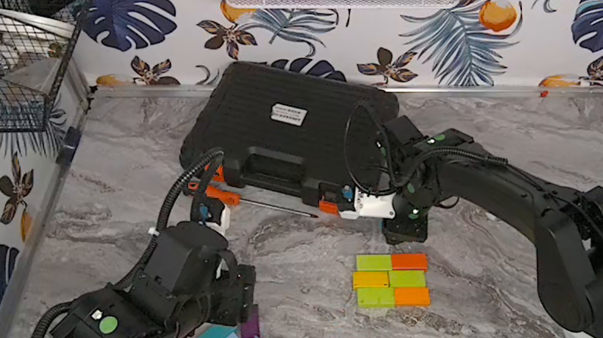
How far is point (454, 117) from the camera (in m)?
1.20
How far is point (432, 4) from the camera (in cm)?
93.8
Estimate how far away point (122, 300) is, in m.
0.53
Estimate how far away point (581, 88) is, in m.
1.28
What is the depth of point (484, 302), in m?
0.94
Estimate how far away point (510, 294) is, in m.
0.94
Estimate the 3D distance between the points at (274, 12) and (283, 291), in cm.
54.8
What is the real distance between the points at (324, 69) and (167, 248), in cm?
76.9
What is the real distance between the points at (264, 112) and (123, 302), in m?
0.62
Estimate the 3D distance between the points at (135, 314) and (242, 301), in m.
0.18
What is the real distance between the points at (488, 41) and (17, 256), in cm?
101.0
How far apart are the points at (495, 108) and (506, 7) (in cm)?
21.7
